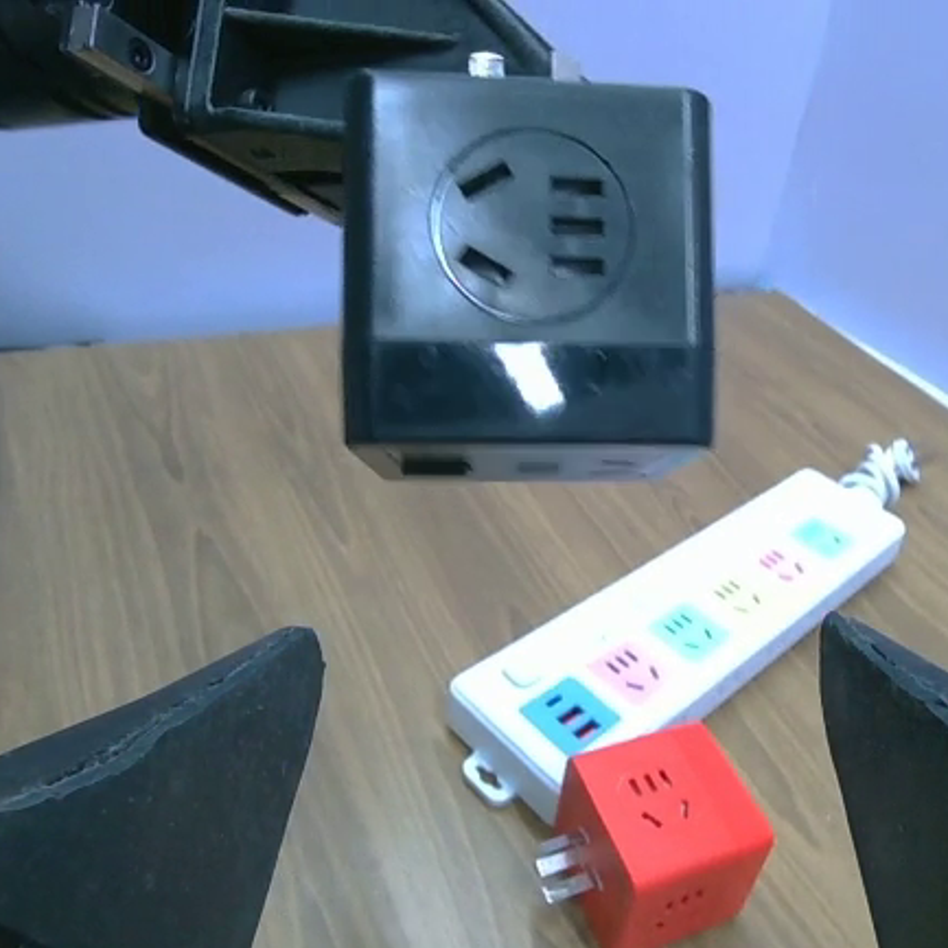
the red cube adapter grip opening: 9 cm.
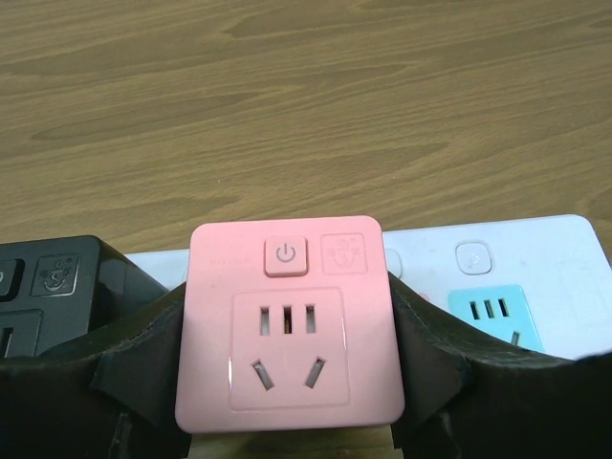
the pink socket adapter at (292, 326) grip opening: 6 cm.
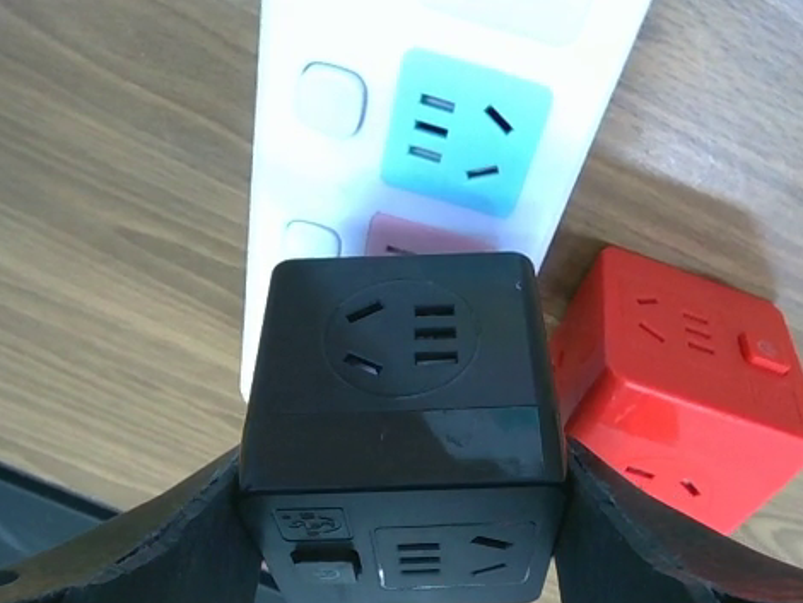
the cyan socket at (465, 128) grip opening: 3 cm.
